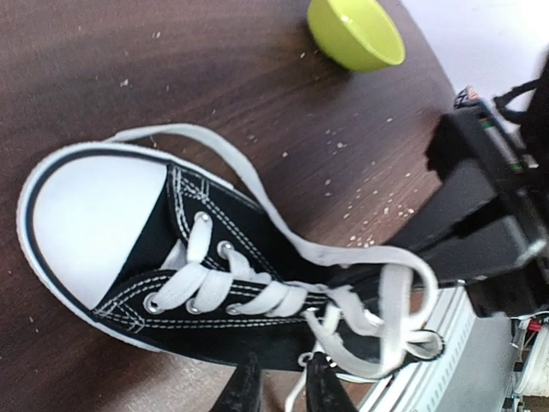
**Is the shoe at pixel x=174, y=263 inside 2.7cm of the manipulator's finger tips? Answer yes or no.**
no

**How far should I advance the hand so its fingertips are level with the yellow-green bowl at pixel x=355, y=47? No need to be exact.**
I'd say 19cm.

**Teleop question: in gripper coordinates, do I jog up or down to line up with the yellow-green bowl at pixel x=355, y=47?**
Move the gripper up.

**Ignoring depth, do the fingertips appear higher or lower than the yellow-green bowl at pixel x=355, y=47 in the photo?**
The fingertips are lower in the photo.

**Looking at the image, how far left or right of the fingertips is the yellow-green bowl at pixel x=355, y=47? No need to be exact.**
It comes to 6cm to the right.

